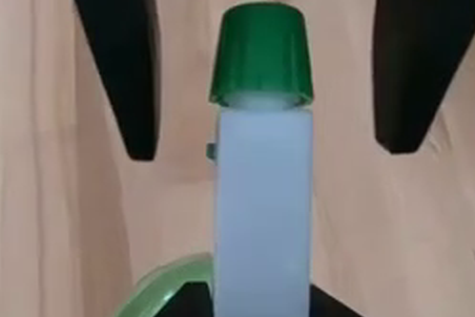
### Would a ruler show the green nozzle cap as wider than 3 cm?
Nope.

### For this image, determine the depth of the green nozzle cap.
8.8 cm.

